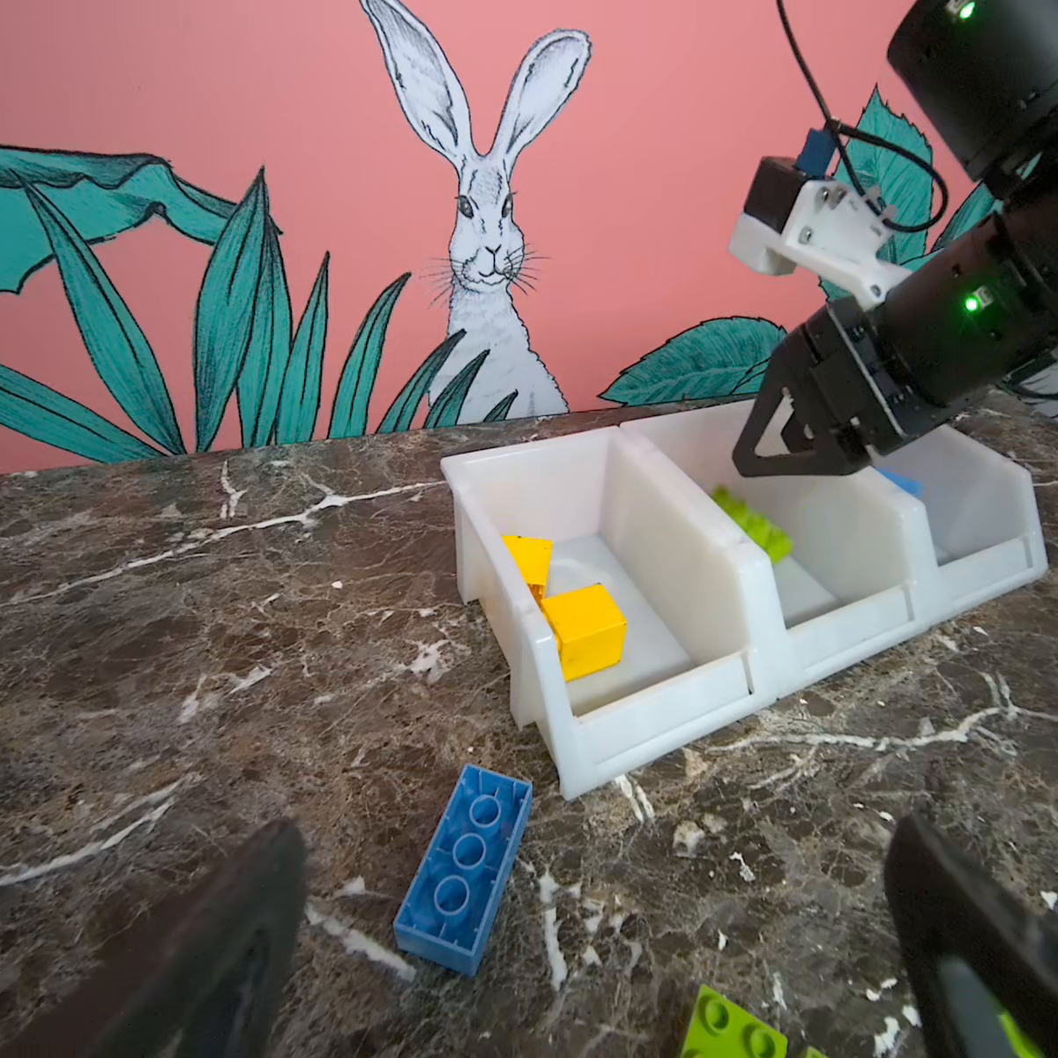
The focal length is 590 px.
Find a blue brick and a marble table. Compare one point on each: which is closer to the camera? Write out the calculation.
Blue brick: at (465, 880), depth ≈ 23.3 cm
Marble table: at (33, 596), depth ≈ 34.2 cm
Comparison: 23.3 < 34.2
Answer: blue brick
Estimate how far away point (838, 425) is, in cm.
27.0
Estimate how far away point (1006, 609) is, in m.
0.412
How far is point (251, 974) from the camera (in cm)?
8.2
